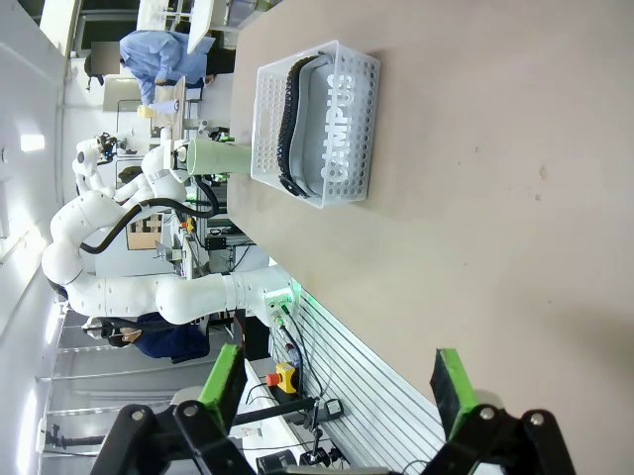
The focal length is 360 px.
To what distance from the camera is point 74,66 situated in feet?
12.054

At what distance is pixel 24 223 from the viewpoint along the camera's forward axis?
106.33 inches

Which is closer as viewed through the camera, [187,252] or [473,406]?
[473,406]

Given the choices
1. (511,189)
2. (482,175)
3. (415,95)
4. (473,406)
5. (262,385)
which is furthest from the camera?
(262,385)

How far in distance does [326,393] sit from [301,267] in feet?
1.377

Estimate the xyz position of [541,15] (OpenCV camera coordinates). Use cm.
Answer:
(19.8, -20.3, 22.6)

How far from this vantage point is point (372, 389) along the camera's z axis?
0.728 meters

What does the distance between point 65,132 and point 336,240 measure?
5034 mm

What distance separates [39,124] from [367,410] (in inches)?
168.99

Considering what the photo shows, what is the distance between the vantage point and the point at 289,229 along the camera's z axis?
72.0 cm

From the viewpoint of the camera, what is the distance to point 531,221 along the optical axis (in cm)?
27.4

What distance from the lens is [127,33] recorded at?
3718 mm

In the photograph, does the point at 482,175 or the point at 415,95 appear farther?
the point at 415,95

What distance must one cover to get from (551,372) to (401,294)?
0.213 meters

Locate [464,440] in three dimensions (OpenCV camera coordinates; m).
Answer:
(0.047, 0.064, 0.097)

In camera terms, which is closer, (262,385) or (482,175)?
(482,175)

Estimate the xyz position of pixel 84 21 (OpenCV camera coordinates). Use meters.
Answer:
(-3.105, -2.980, 3.399)

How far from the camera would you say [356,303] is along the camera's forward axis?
1.731 ft

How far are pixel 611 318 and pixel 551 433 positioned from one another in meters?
0.190

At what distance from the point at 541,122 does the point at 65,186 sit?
5325 mm

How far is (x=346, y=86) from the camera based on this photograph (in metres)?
0.432

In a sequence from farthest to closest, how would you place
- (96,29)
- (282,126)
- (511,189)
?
(96,29) → (282,126) → (511,189)

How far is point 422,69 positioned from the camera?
367mm
